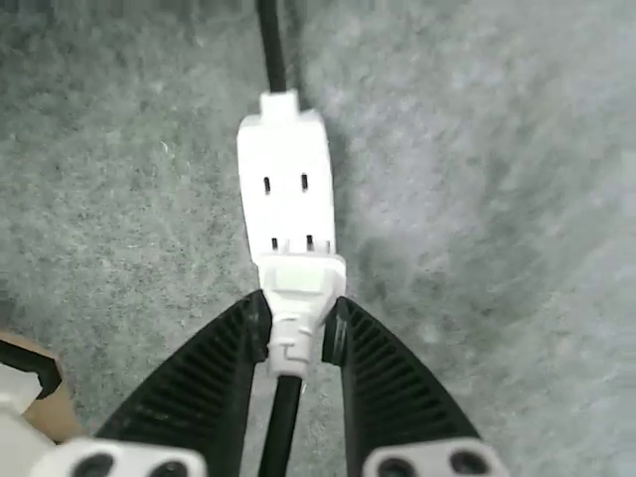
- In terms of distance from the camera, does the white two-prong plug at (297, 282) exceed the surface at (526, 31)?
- No
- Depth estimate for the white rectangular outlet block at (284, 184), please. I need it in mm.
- 140 mm
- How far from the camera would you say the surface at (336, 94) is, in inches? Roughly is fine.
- 6 in
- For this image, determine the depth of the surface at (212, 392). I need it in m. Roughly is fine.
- 0.09 m
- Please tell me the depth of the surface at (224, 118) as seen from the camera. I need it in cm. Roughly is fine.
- 16 cm
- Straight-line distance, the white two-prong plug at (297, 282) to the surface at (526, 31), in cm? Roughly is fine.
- 11 cm
